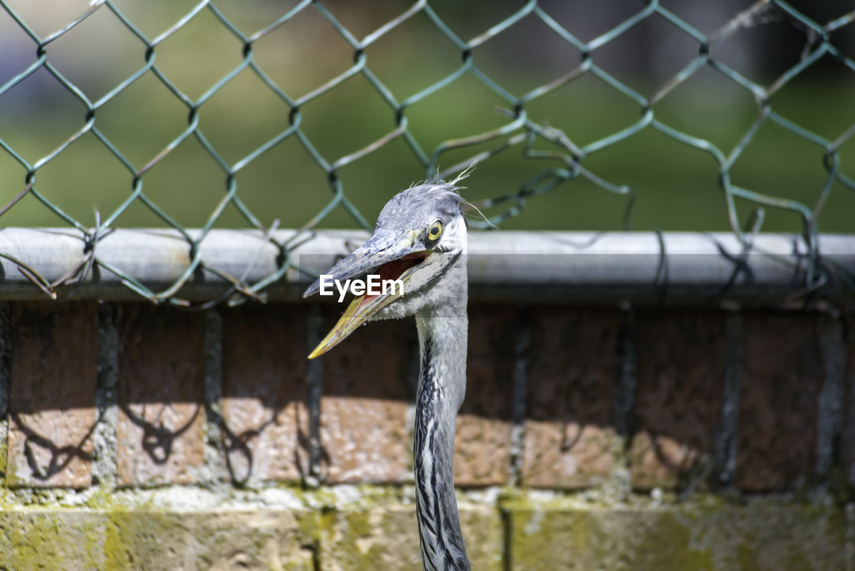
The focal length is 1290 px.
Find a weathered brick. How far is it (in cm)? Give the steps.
Pixel: (53, 394)
Edge pixels: (48, 485), (57, 305)
Size in pixels = sqrt((57 - 48)^2 + (485 - 305)^2) = 180 px
Real size: about 10.3 cm
Distance from the camera = focal length * real size / size in pixels = 1290 * 10.3 / 180 = 73.8 cm
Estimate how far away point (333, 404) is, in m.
0.775
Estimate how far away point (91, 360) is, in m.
0.743
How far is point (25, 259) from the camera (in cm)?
69.9
